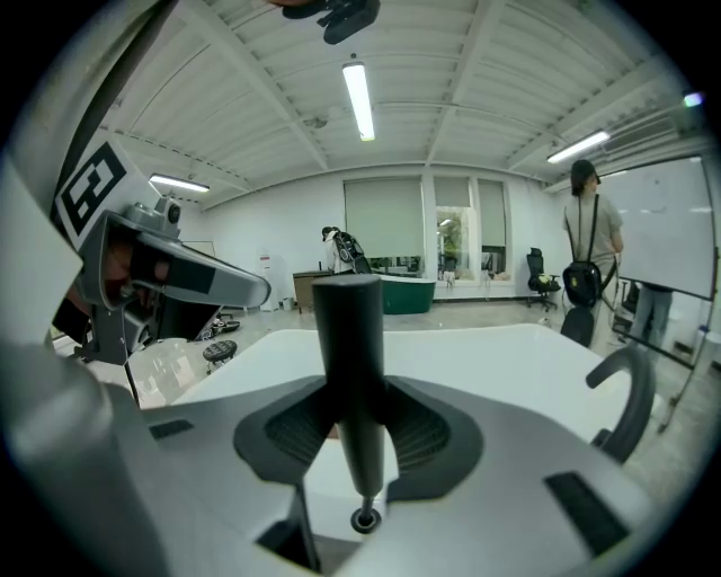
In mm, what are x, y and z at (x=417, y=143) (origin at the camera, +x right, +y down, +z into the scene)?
(921, -2468, 2276)

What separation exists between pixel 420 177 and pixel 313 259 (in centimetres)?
265.7

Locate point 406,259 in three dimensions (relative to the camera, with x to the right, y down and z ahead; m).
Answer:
(0.856, -0.596, 3.271)

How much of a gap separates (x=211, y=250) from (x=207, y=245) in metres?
0.17

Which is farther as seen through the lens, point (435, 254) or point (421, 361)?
point (435, 254)

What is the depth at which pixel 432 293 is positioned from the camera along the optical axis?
8.400 ft

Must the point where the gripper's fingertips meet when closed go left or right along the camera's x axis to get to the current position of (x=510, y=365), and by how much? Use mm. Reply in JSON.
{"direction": "right", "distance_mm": 729}

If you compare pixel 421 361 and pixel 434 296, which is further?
pixel 434 296

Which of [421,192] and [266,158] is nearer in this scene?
[266,158]

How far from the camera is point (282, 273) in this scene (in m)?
3.38

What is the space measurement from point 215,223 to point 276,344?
461.8 cm

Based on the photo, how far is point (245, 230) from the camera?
129.52 inches

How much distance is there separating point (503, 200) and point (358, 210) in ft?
10.11

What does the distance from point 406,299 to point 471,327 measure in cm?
103.0

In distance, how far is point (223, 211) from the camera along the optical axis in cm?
324.9

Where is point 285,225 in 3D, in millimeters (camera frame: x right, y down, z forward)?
(-1581, -1313, 3196)

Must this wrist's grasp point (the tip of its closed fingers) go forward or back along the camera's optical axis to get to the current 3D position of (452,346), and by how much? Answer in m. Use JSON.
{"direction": "forward", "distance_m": 0.578}

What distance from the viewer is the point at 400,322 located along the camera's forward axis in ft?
7.78

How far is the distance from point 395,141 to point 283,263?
3.09 metres

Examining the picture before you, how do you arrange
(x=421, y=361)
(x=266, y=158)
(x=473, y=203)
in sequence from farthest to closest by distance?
(x=473, y=203) > (x=266, y=158) > (x=421, y=361)

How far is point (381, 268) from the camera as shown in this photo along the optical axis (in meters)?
3.35

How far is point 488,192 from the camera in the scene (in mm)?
2755

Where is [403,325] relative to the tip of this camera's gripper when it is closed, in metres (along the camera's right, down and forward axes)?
(0.578, 0.436, 2.196)

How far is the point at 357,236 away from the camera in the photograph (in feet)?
10.64

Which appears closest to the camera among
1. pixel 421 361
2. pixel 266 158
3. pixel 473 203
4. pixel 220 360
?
pixel 421 361

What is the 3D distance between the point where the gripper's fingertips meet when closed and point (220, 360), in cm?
173.1

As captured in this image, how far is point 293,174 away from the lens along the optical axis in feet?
9.25
